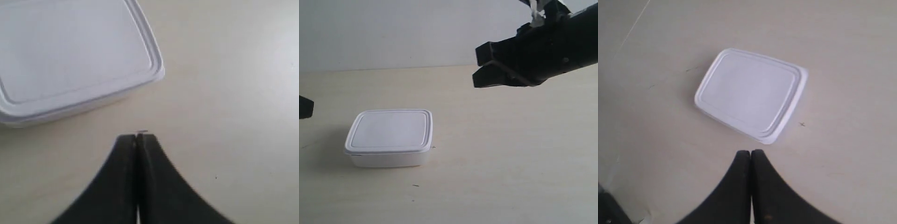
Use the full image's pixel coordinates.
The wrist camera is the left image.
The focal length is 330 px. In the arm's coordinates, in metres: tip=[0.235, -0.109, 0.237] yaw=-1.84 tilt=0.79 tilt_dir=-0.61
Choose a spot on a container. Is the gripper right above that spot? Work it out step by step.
Container: at (63, 52)
Going straight down, the gripper lands at: (55, 188)
Error right in the image ~ -0.009 m (as if seen from straight overhead; perspective puts the point's pixel right of the landing spot)
Error up in the image ~ 0.128 m
Image right, in the arm's axes = (cos(yaw), sin(yaw)) = (cos(-1.84), sin(-1.84)) = (-0.266, -0.964)
Image up, in the arm's axes = (-sin(yaw), cos(yaw)) = (0.964, -0.266)
Move = error right * image right + error up * image up = -0.009 * (-0.266, -0.964) + 0.128 * (0.964, -0.266) = (0.126, -0.025) m
New position = tip + move = (0.235, -0.109) + (0.126, -0.025) = (0.361, -0.134) m
Length of the move = sqrt(0.126**2 + (-0.025)**2) = 0.128 m
Lined up (within 0.02 m)? 0.128 >= 0.02, so no
